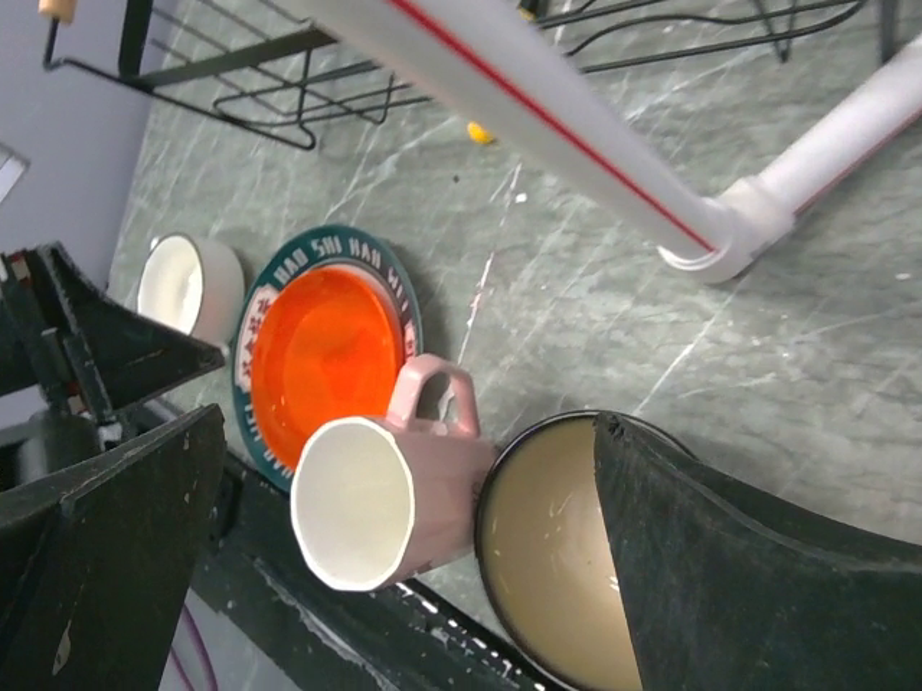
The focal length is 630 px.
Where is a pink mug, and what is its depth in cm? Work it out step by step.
Location: (385, 485)
Edge pixels: (291, 512), (485, 439)
Size in the image = √((485 - 291)² + (512 - 439)²) = 207 px
True size ≈ 10.9 cm
Depth = focal length · true size / size in the image = 630 · 10.9 / 207 = 33.2 cm
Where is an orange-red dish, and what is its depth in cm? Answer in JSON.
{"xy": [330, 349], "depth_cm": 47.0}
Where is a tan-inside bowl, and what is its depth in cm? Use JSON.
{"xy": [542, 540], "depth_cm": 31.6}
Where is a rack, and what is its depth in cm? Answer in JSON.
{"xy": [293, 79], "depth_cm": 54.7}
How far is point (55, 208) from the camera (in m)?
0.711
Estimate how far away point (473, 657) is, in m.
0.378
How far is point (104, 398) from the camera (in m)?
0.350
